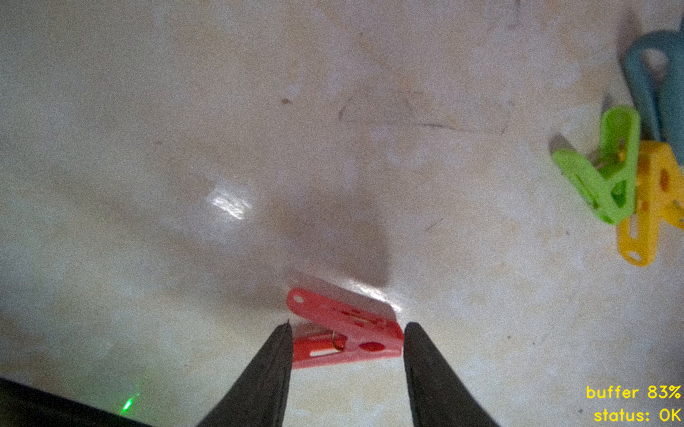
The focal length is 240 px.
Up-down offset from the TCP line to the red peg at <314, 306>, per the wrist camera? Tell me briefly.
Approximately 0.9 centimetres up.
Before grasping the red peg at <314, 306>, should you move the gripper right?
No.
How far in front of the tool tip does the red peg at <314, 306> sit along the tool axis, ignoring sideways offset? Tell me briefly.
Roughly 0.9 centimetres ahead of the tips.
